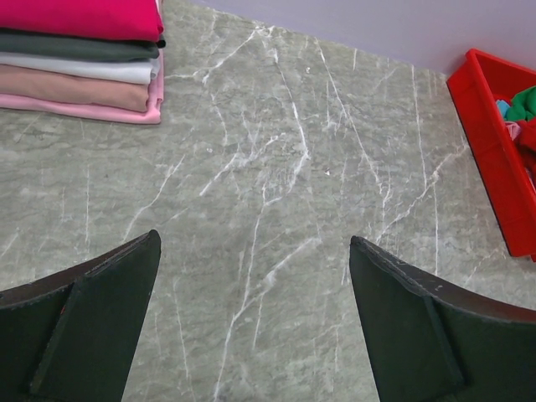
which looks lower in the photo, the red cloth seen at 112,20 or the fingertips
the fingertips
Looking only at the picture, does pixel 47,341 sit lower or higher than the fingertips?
lower
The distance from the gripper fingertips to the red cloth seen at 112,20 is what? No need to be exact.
~28 cm
